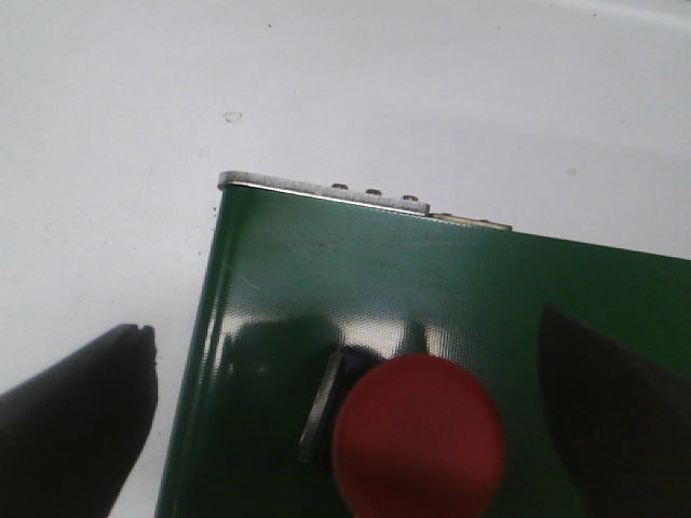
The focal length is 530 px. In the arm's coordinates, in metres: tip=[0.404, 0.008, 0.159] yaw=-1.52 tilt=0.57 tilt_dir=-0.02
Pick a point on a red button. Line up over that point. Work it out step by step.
Red button: pixel (418, 452)
Spot straight below the gripper: (341, 385)
Gap right in the picture: about 0.016 m
Gap up in the picture: about -0.013 m
Picture right, in the arm's axes = (cos(yaw), sin(yaw)) = (cos(-1.52), sin(-1.52)) = (0.051, -0.999)
Picture up, in the arm's axes = (-sin(yaw), cos(yaw)) = (0.999, 0.051)
Move = gap right * picture right + gap up * picture up = 0.016 * (0.051, -0.999) + (-0.013) * (0.999, 0.051) = (-0.012, -0.017) m
New position = tip + move = (0.404, 0.008) + (-0.012, -0.017) = (0.392, -0.009) m
Distance to move = sqrt((-0.012)^2 + (-0.017)^2) = 0.021 m
Lined up before the move (within 0.02 m)? 0.021 >= 0.02, so no
